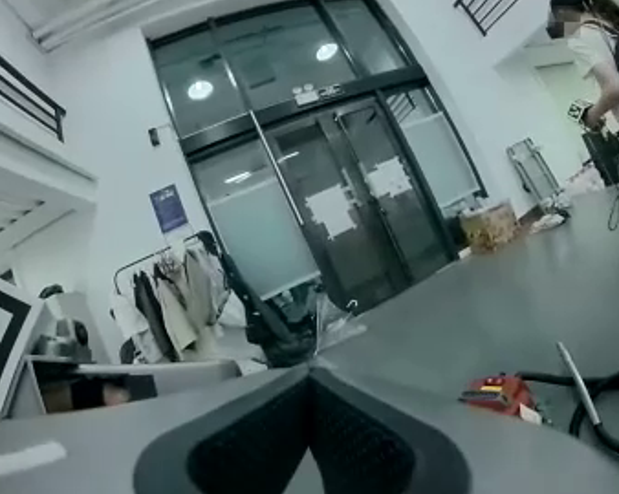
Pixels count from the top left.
Question: I'm trying to figure out if the spot at pixel (321, 149) or the spot at pixel (486, 277) is closer to the camera. Which?
Answer: The spot at pixel (486, 277), it seems.

Question: Which sits further from the lens, the spot at pixel (218, 165) or the spot at pixel (535, 251)?
Answer: The spot at pixel (218, 165), by depth.

Question: Along the viewing direction, how far away is the spot at pixel (163, 343)? Roughly is fine.
Answer: Somewhere near 2.3 m.

Question: Report the depth value at the spot at pixel (301, 273). Roughly is fine.
Answer: Depth: 3.2 m.

Question: What is the direct line distance between the spot at pixel (301, 273) and the spot at pixel (321, 149)? Roughly is fine.
Answer: Close to 1.6 m.

